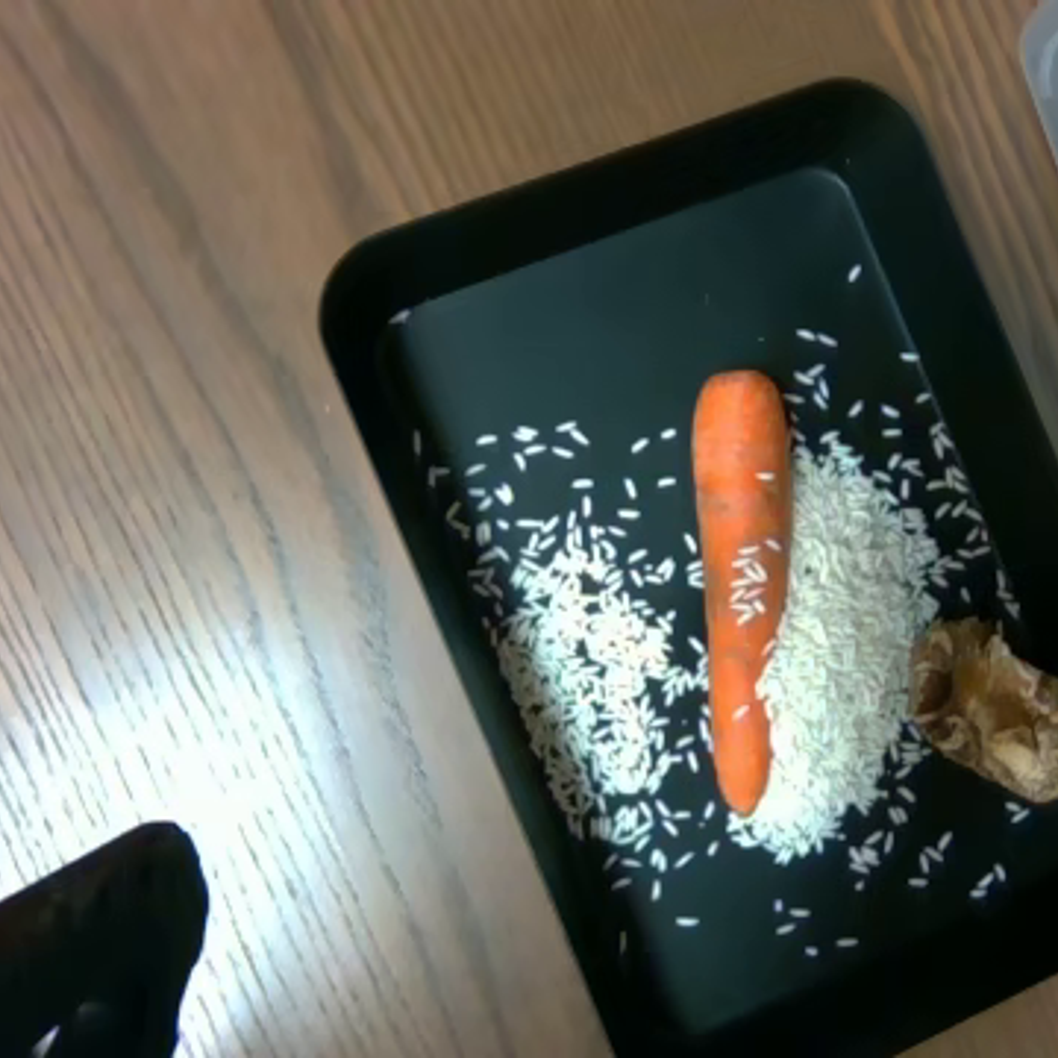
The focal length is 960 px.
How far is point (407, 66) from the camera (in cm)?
30.9
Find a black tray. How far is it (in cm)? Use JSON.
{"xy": [542, 310], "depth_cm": 30.8}
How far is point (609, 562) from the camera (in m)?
0.307
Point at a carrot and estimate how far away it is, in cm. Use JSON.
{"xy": [745, 454], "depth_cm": 29.0}
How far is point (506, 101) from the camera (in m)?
0.312
